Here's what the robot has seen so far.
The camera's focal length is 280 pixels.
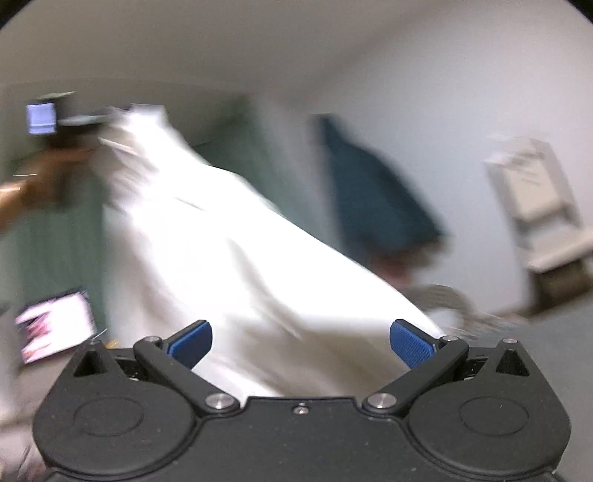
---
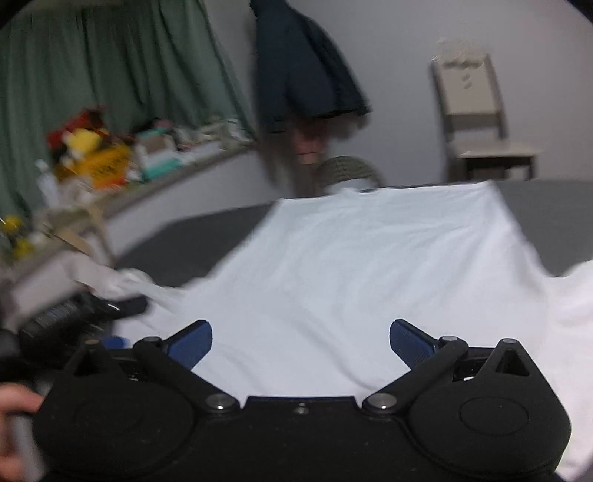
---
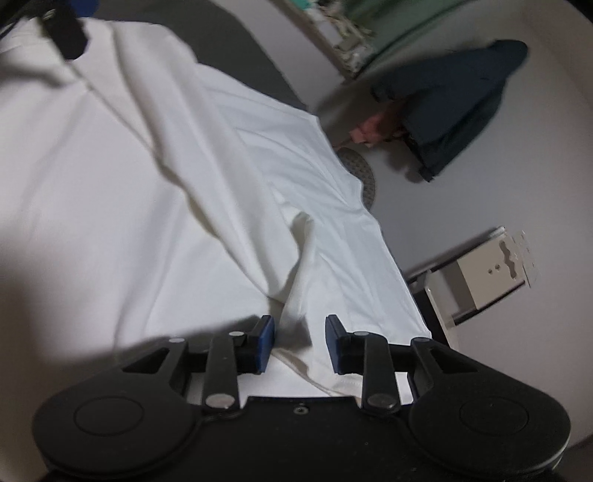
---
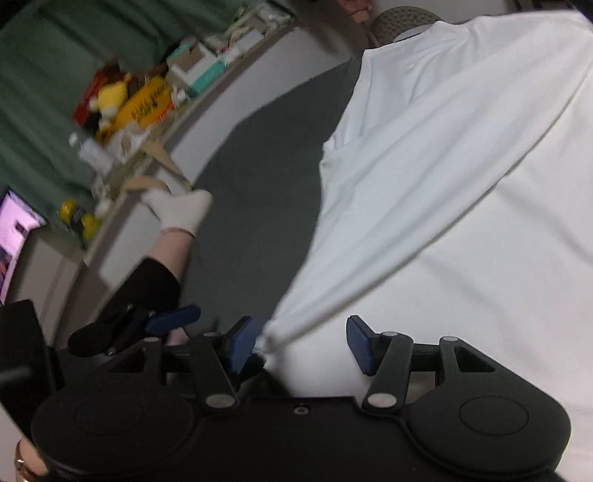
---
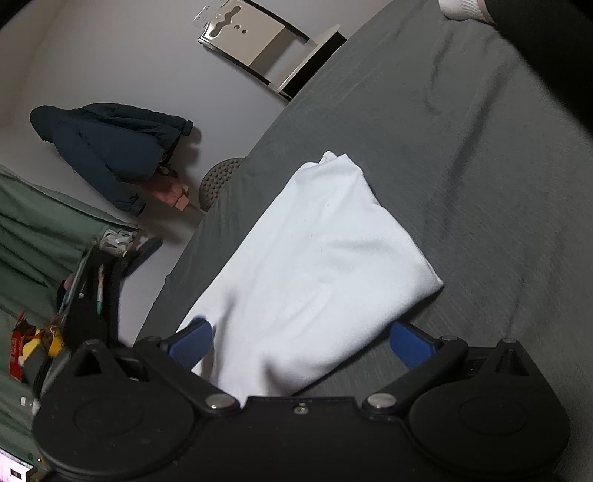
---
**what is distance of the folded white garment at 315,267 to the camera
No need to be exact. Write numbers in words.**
Twenty centimetres

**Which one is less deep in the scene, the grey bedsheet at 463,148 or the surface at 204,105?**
The grey bedsheet at 463,148

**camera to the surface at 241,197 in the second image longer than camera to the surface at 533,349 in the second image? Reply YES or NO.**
YES

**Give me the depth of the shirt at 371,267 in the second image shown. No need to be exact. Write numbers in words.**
Thirty-three centimetres

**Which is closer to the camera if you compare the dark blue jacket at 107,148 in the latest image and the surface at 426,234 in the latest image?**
The surface at 426,234 in the latest image

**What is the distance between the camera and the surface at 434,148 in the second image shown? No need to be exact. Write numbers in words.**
One hundred forty-two centimetres

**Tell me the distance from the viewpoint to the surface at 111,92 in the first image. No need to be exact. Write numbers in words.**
One hundred eleven centimetres

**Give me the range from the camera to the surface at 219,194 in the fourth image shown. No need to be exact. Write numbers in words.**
Forty-seven centimetres

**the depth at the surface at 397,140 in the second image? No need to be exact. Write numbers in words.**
One hundred forty-eight centimetres

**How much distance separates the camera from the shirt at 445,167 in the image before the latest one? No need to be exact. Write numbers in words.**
Seventeen centimetres

